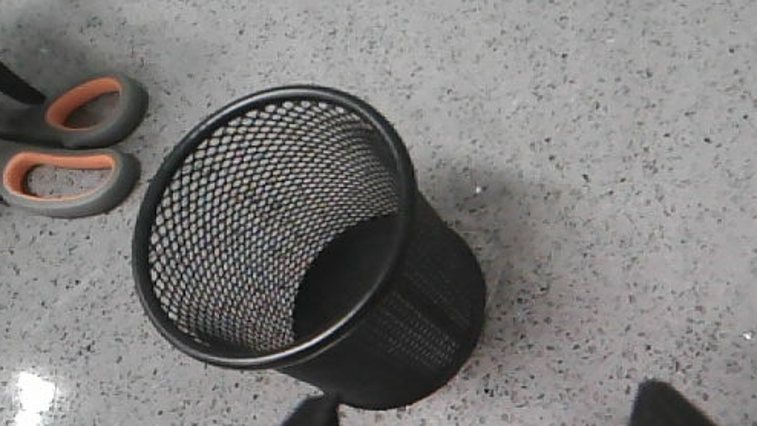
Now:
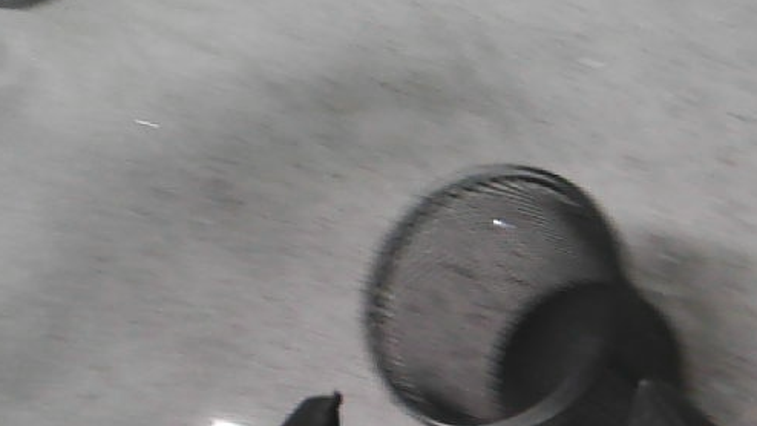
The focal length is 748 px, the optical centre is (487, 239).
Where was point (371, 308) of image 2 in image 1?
[147, 240]
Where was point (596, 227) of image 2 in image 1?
[392, 152]
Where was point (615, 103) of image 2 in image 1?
[427, 31]
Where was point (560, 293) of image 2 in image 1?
[366, 225]
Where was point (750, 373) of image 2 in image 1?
[546, 299]
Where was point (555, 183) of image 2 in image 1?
[351, 105]
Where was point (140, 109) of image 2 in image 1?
out of view
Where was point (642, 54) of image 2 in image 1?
out of view
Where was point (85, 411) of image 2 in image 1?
out of view
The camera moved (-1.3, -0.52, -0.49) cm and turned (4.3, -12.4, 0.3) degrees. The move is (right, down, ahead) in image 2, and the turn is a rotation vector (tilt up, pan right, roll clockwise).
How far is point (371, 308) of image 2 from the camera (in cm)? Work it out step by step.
Same point in image 1: (147, 240)
Lens distortion: small
Corrected for the turn = (147, 240) rotated by (-4.3, 12.4, -0.3) degrees = (327, 296)
Shift in x = 327 - 371 = -44 px
Pixels from centre = 327 - 487 = -160 px
Depth = (focal length × move right - pixels from centre × move ahead) / shift = (748 × (-1.3) - (-160) × (-0.49)) / (-44) = (-972.4 - 78.4) / (-44) = -1050.8 / (-44) = 23.9 cm
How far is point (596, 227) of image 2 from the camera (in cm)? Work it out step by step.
Same point in image 1: (392, 152)
Lens distortion: small
Corrected for the turn = (392, 152) rotated by (-4.3, 12.4, -0.3) degrees = (554, 209)
Shift in x = 554 - 596 = -42 px
Pixels from centre = 554 - 487 = 67 px
Depth = (focal length × move right - pixels from centre × move ahead) / shift = (748 × (-1.3) - 67 × (-0.49)) / (-42) = (-972.4 - (-32.83)) / (-42) = -939.57 / (-42) = 22.4 cm
